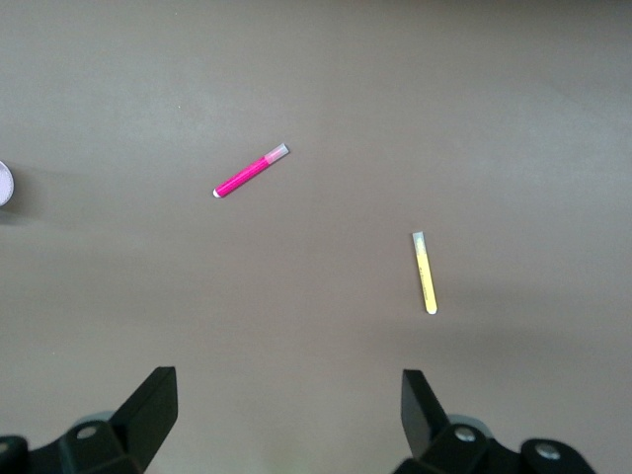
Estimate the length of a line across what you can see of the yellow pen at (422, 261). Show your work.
Actual size ≈ 13.6 cm
Edge pixels: (417, 232), (432, 314)
Apparent size = √((432 − 417)² + (314 − 232)²) = 83 px
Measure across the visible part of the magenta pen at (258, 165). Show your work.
Actual size ≈ 13.7 cm
Edge pixels: (214, 196), (286, 147)
Apparent size = √((286 − 214)² + (196 − 147)²) = 87 px
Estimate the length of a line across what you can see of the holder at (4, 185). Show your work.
Actual size ≈ 5.8 cm
Edge pixels: (7, 166), (7, 202)
Apparent size = 202 − 166 = 36 px
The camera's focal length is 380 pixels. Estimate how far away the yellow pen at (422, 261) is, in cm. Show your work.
Distance = focal length × actual size ÷ apparent size = 380 × 13.6 ÷ 83 = 62.3 cm
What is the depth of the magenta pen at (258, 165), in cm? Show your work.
Distance = focal length × actual size ÷ apparent size = 380 × 13.7 ÷ 87 = 59.8 cm
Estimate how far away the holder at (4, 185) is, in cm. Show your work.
Distance = focal length × actual size ÷ apparent size = 380 × 5.8 ÷ 36 = 61.2 cm
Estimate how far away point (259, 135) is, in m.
0.588
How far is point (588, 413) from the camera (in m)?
0.626
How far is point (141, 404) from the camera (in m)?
0.121
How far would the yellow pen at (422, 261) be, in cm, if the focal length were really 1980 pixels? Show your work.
Distance = focal length × actual size ÷ apparent size = 1980 × 13.6 ÷ 83 = 324.4 cm
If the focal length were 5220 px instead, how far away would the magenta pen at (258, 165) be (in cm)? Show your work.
Distance = focal length × actual size ÷ apparent size = 5220 × 13.7 ÷ 87 = 822.0 cm
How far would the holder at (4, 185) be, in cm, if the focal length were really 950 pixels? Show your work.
Distance = focal length × actual size ÷ apparent size = 950 × 5.8 ÷ 36 = 153.1 cm
